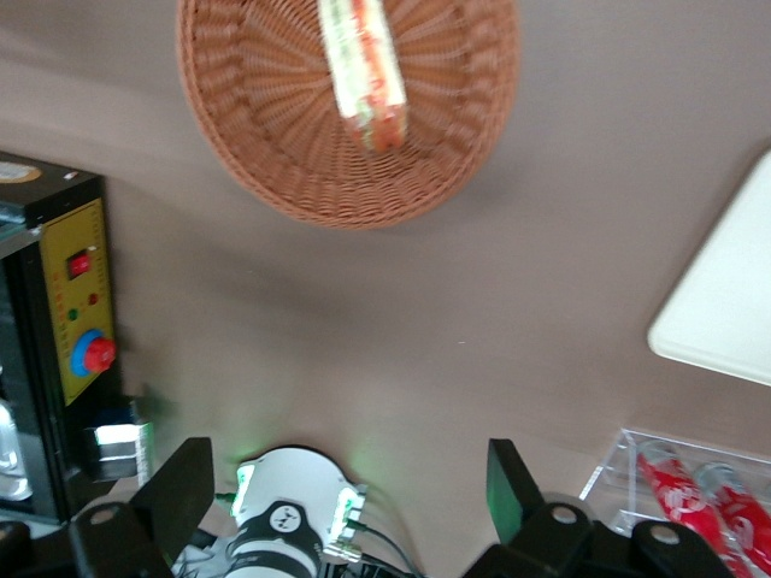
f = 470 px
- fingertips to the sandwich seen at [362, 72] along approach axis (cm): 22.5
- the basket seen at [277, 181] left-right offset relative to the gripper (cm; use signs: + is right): -9.8
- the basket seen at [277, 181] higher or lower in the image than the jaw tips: higher
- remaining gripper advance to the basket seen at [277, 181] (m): 0.330
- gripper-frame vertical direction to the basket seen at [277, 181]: up
